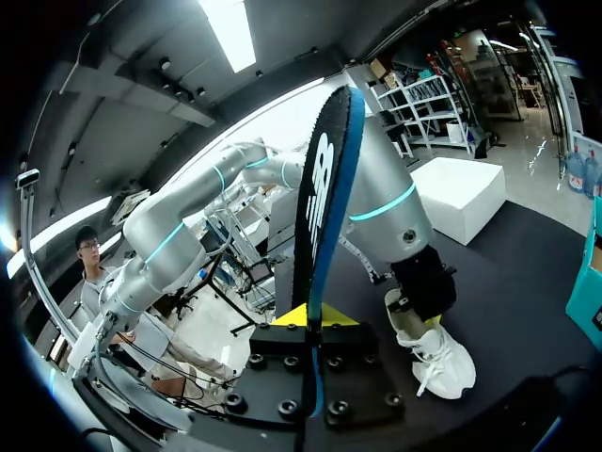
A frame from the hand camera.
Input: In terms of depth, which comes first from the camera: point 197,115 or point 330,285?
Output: point 330,285
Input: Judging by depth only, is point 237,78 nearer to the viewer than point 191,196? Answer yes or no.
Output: no
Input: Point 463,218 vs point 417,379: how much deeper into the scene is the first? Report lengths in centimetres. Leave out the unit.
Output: 15.1
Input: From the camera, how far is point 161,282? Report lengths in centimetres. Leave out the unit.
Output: 29.1
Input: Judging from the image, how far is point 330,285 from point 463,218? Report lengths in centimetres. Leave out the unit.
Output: 50.1
